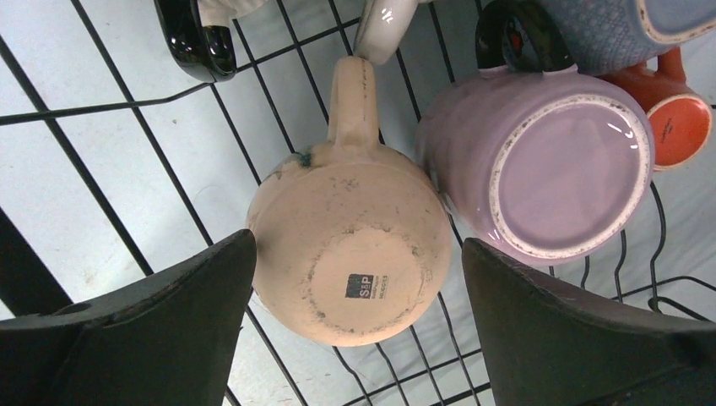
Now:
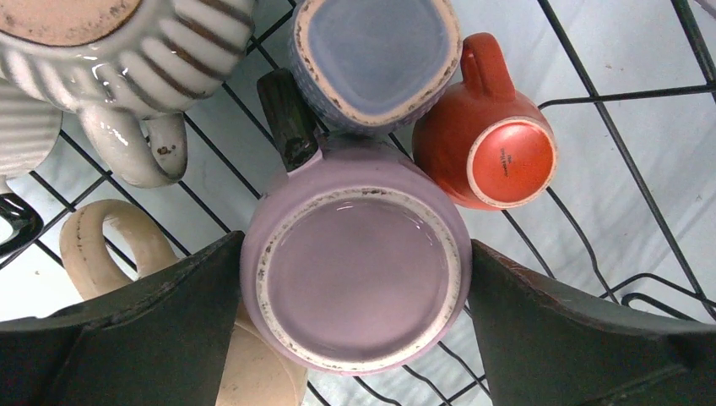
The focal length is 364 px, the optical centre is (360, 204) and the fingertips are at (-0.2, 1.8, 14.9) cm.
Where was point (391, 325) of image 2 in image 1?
[571, 225]
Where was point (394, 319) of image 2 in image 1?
[575, 220]
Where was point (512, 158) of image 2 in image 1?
[673, 129]
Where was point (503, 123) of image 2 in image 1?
[683, 97]
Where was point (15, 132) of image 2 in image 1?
out of view
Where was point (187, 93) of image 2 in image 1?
out of view
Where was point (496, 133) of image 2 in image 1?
[674, 102]
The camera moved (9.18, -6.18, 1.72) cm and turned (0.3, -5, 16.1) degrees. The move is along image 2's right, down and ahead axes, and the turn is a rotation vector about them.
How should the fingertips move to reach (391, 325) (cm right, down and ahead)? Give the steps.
Same point in image 1: (571, 225)
Lens distortion: small
Corrected for the turn = (571, 225) rotated by (-0.3, 5, -16.1) degrees = (613, 161)
Disparity in x = 613 - 391 = 222 px
Pixels from centre = 613 - 360 = 253 px
Depth = (focal length * move right - pixels from centre * move ahead) / disparity = (364 * 9.18 - 253 * 1.72) / 222 = (3341.52 - 435.16) / 222 = 2906.36 / 222 = 13.1 cm
Right of the camera = (x - centre x) * depth / focal length = (391 - 360) * 13.1 / 364 = 1.1 cm
Down from the camera = (y - centre y) * depth / focal length = (325 - 204) * 13.1 / 364 = 4.4 cm
Offset = (right, down, depth) - fingertips = (1.1, 4.4, 13.1) - (-0.2, 1.8, 14.9) = (1.3, 2.6, -1.8) cm
Between the fingers? maybe
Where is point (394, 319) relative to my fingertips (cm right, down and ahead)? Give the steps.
Same point in image 1: (575, 220)
Lens distortion: small
Corrected for the turn = (575, 220) rotated by (-0.3, 5, -16.1) degrees = (616, 155)
Disparity in x = 616 - 394 = 222 px
Pixels from centre = 616 - 360 = 256 px
Depth = (focal length * move right - pixels from centre * move ahead) / disparity = (364 * 9.18 - 256 * 1.72) / 222 = (3341.52 - 440.32) / 222 = 2901.2 / 222 = 13.1 cm
Right of the camera = (x - centre x) * depth / focal length = (394 - 360) * 13.1 / 364 = 1.2 cm
Down from the camera = (y - centre y) * depth / focal length = (319 - 204) * 13.1 / 364 = 4.1 cm
Offset = (right, down, depth) - fingertips = (1.2, 4.1, 13.1) - (-0.2, 1.8, 14.9) = (1.4, 2.3, -1.8) cm
Between the fingers? maybe
